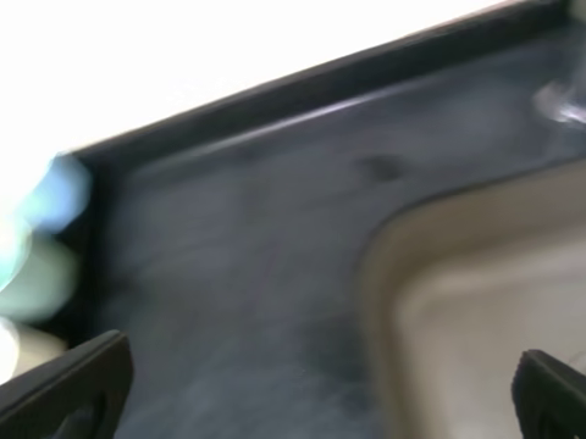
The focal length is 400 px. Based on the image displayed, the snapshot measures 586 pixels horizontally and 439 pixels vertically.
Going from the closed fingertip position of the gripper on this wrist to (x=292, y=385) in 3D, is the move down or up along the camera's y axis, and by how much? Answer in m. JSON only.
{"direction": "down", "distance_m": 0.102}

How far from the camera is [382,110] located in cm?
38.6

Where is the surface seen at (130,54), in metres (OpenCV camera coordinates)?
(-0.147, -0.150, 0.374)

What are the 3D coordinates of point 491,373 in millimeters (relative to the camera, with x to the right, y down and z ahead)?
(140, 109, 268)

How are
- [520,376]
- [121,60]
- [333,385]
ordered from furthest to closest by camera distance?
1. [121,60]
2. [333,385]
3. [520,376]

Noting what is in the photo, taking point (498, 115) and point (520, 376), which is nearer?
point (520, 376)

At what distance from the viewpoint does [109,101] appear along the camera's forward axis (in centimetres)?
42.1

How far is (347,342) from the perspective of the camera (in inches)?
12.33

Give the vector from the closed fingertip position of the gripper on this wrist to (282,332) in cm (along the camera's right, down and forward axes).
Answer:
(-1.7, 6.5, 23.9)

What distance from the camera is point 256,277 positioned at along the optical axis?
0.36 m

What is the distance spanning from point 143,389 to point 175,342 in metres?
0.05

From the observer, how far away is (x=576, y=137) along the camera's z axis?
1.019ft

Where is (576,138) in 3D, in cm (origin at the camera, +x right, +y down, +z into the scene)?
(23.5, -6.7, 31.0)

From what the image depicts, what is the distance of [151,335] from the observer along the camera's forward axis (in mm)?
381

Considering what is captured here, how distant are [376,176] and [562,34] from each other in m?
0.21

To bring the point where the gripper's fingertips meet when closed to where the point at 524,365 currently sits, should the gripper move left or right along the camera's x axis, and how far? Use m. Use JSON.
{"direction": "right", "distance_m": 0.046}

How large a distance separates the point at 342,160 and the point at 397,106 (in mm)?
76

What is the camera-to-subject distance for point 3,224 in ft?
1.28

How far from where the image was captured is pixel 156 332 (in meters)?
0.38

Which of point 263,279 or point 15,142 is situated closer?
point 263,279

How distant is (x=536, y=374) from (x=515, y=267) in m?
0.24

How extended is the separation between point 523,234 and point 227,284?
0.26m

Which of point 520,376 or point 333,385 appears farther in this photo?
point 333,385

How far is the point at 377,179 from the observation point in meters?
0.36

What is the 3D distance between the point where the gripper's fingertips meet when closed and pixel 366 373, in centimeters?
22.4

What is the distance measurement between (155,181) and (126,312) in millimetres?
144

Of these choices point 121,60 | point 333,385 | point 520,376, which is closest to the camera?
point 520,376
